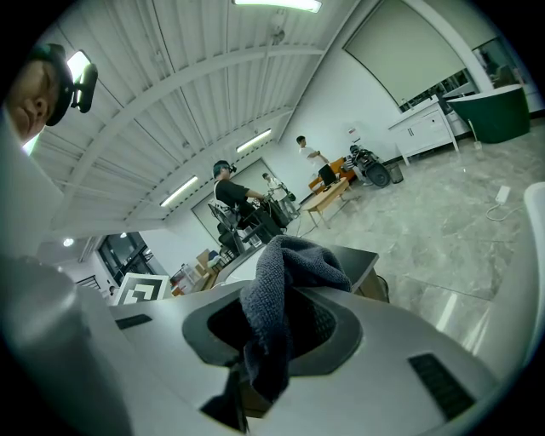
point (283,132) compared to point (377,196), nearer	point (377,196)
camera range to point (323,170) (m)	2.50
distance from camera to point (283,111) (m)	3.11
